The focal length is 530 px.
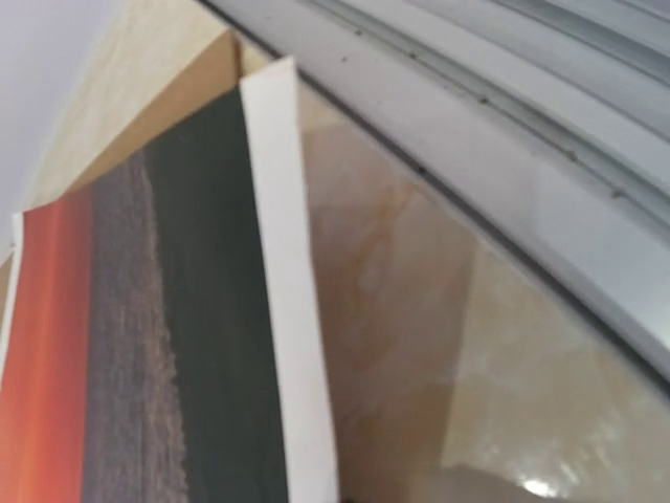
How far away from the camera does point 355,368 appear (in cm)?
12.4

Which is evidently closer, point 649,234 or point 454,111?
point 649,234

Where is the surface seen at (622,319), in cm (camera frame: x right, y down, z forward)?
(5.3, 1.2, 8.9)

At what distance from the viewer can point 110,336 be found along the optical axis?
0.18 m

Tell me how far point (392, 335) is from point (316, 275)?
2.9 centimetres

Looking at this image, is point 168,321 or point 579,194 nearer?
point 579,194

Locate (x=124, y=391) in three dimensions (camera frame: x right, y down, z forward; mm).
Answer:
(-71, 48, 175)

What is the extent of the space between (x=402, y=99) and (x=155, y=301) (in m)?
0.10

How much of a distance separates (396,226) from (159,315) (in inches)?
3.28

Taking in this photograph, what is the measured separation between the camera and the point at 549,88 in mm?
124

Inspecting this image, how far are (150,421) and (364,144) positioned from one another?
4.19 inches

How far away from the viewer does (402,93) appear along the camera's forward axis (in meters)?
0.15

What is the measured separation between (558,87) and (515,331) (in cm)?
6.3

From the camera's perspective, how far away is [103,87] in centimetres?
28.4

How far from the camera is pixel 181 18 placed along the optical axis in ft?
0.77

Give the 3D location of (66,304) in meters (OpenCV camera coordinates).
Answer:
(-0.120, 0.024, 0.227)

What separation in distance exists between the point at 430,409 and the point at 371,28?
0.13 meters

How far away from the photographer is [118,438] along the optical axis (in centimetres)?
17.5

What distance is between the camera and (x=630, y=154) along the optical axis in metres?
0.11

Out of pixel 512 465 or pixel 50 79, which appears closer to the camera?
pixel 512 465

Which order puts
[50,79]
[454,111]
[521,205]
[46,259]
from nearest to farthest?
[521,205], [454,111], [46,259], [50,79]

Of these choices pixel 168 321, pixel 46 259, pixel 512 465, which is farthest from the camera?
pixel 46 259

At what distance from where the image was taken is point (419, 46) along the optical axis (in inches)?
6.25
